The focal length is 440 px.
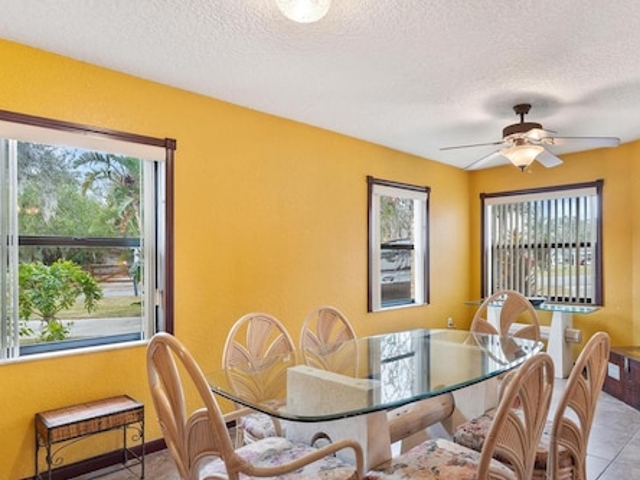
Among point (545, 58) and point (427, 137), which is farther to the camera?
point (427, 137)

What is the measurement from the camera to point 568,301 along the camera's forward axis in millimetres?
4851

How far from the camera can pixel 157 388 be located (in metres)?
1.59

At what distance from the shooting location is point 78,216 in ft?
9.99

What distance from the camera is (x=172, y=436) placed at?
156cm

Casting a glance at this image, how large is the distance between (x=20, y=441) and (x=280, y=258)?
6.76ft

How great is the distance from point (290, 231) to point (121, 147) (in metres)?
1.45

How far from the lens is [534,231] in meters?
5.25

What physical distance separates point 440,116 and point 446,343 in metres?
1.98

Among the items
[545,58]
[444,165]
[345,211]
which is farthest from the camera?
[444,165]

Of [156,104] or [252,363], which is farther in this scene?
[156,104]

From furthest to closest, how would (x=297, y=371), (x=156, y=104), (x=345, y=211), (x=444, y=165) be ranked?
(x=444, y=165), (x=345, y=211), (x=156, y=104), (x=297, y=371)

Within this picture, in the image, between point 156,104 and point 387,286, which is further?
point 387,286

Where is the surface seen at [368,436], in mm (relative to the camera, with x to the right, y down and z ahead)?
(203, 804, 1741)

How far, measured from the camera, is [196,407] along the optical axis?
10.9 feet

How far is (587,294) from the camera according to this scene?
15.5 feet

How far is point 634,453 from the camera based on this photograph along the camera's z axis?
2.69 m

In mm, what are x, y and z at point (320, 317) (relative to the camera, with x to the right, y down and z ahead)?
(19, 587, 3267)

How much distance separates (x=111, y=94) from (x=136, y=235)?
3.07ft

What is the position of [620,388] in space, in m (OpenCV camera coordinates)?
(2.81, 1.39, 3.71)

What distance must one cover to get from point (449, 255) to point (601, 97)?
9.12ft

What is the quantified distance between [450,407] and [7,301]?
8.53ft

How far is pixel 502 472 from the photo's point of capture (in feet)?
4.62
